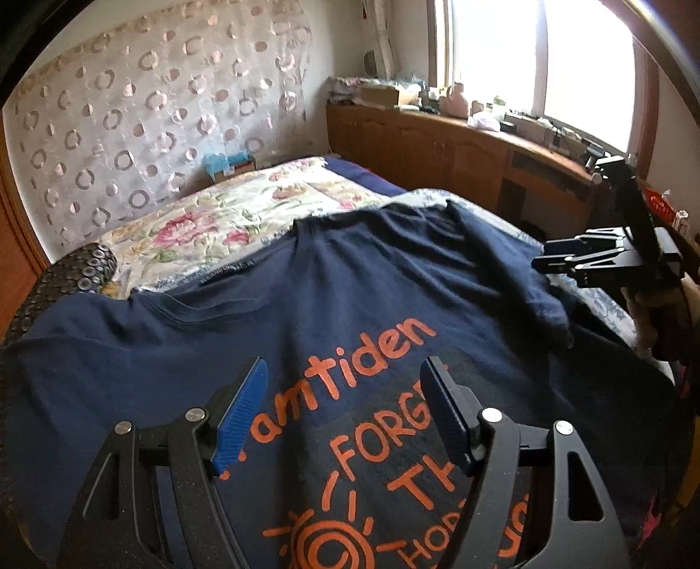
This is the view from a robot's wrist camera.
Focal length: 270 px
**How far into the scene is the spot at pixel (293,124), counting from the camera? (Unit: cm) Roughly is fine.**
169

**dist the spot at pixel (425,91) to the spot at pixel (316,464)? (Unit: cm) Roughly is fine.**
195

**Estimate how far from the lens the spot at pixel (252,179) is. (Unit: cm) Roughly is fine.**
113

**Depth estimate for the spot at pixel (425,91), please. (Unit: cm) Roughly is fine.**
134

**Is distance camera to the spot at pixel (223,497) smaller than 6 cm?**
No.

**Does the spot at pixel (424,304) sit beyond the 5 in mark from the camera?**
Yes.

